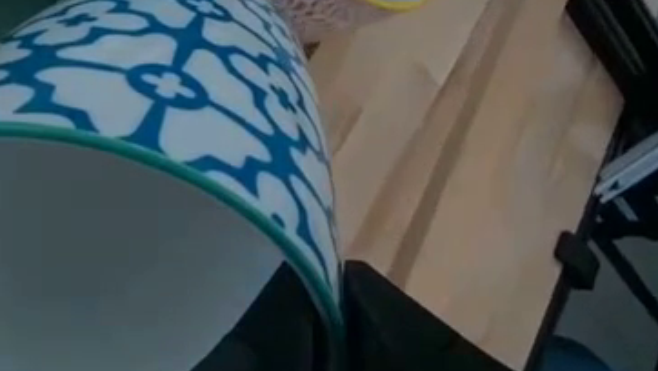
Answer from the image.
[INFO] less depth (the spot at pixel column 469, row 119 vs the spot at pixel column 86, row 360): the spot at pixel column 86, row 360
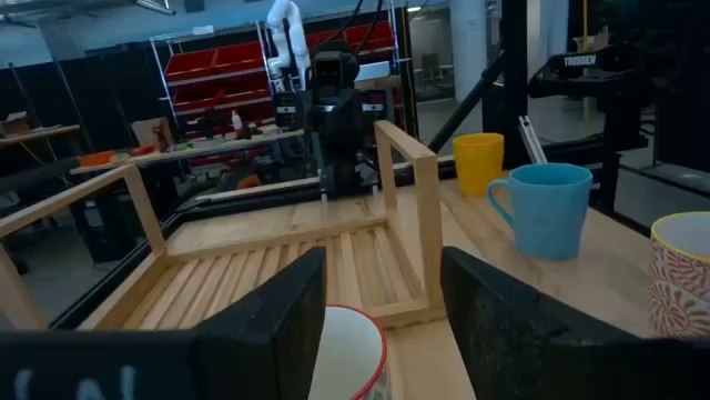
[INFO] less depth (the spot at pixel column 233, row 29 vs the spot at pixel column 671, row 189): the spot at pixel column 671, row 189
